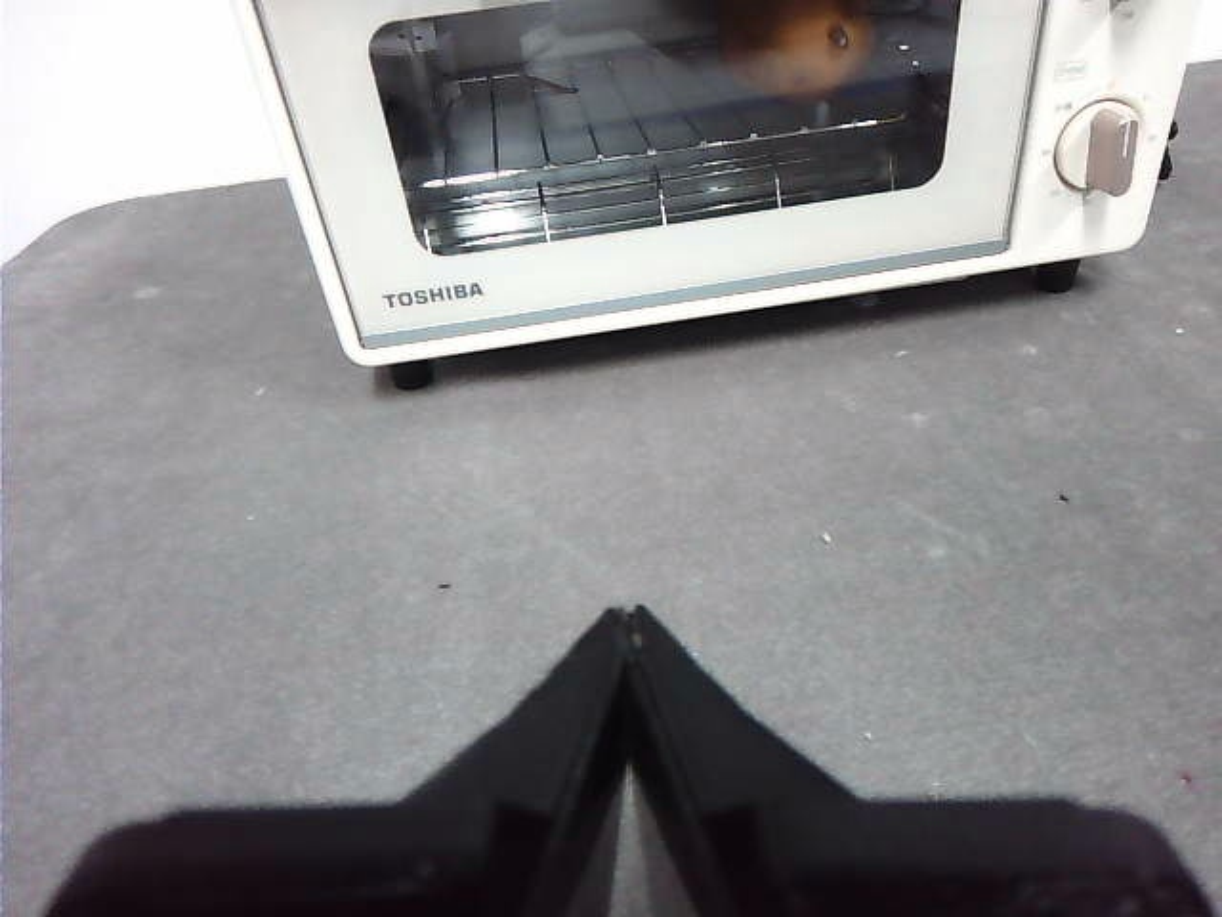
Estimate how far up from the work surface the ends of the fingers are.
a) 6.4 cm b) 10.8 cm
b)
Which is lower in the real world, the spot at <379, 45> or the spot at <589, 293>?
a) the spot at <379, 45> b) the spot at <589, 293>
b)
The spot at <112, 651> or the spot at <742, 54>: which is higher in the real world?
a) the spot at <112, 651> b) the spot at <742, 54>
b)
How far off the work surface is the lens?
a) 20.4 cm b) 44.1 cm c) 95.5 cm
a)
